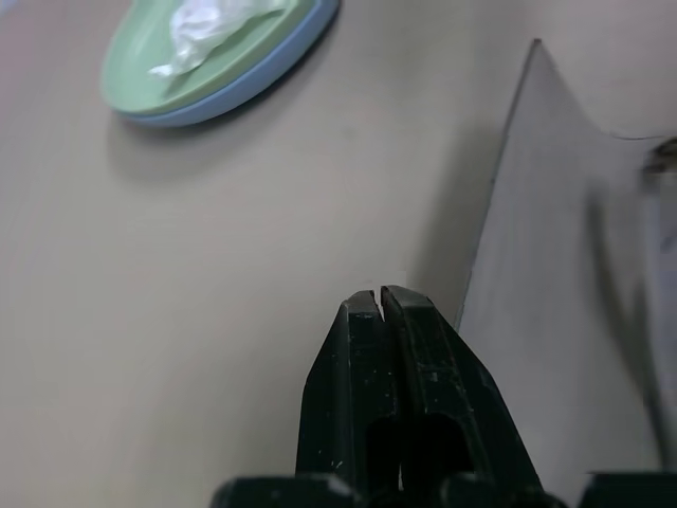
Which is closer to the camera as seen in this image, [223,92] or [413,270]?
[413,270]

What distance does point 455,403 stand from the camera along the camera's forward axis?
62 mm

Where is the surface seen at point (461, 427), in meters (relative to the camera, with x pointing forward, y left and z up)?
(0.059, -0.017, -0.024)

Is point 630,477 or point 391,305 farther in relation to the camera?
point 391,305

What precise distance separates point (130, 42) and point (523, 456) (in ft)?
1.06

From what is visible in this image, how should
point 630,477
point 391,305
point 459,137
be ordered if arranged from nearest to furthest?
1. point 630,477
2. point 391,305
3. point 459,137

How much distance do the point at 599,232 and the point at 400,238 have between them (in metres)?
0.07

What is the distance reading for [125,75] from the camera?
26.5 cm

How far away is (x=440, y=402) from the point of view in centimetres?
6.2

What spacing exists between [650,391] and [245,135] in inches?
8.00

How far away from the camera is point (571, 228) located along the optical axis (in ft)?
0.43

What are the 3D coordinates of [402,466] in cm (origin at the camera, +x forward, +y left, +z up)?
(6.3, -1.0, -3.2)

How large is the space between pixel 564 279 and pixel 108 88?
27.2 cm

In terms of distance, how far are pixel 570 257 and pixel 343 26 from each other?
0.571 feet

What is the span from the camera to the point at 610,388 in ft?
0.38

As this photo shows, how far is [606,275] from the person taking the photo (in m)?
0.13

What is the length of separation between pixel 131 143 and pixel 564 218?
0.25m

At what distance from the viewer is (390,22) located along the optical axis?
0.22 m

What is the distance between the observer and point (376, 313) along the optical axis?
0.08 m

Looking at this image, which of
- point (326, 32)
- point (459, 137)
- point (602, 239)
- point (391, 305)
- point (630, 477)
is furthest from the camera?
point (326, 32)

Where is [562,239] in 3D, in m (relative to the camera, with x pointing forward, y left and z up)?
(0.130, -0.070, 0.005)

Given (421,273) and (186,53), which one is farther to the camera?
(186,53)

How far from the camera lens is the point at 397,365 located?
0.234 feet
